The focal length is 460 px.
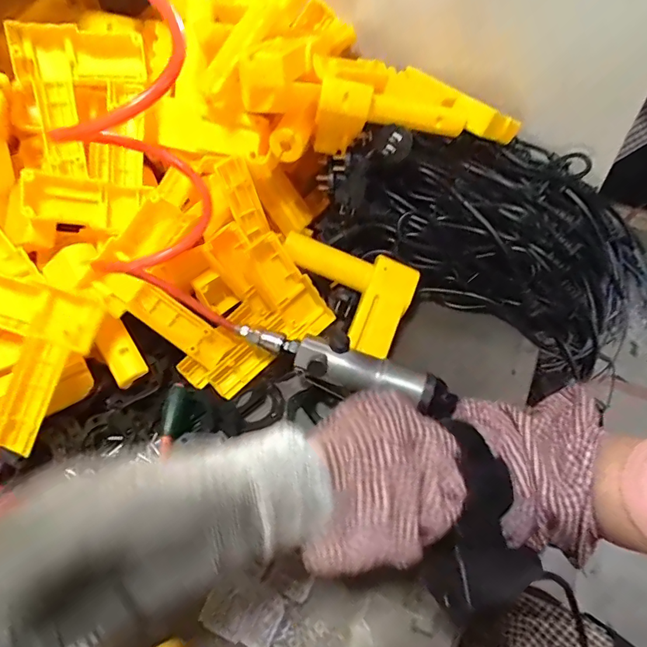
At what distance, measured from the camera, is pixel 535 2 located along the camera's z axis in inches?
21.59

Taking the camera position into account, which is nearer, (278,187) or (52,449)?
(52,449)

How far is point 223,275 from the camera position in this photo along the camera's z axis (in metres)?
0.47

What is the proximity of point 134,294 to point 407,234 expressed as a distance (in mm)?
279

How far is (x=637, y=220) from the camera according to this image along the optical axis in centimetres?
100.2

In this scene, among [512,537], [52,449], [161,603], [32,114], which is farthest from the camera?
[32,114]

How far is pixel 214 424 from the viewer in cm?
41.7

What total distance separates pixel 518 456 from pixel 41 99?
1.682ft

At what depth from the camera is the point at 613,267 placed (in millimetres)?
501

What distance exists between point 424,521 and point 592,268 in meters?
0.37

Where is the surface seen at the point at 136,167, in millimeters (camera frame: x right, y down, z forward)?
(-188, -158, 463)

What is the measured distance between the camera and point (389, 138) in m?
0.44

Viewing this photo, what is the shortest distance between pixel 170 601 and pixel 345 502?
9.5 centimetres

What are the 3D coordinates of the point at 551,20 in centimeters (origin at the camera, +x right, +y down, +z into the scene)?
(26.4, -35.2, 53.3)

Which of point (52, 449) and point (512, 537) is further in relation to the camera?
point (52, 449)

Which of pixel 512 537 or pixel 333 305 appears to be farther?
pixel 333 305

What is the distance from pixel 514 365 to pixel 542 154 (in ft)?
0.87

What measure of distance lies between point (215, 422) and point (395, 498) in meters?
0.22

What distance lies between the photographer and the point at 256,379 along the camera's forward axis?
0.46m

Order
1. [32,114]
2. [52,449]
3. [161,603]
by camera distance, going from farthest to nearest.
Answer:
[32,114]
[52,449]
[161,603]

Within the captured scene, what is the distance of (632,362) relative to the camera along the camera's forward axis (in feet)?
4.05

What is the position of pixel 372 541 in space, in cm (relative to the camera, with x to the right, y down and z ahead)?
(2.6, 11.3, 23.8)

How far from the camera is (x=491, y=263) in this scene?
1.544 feet
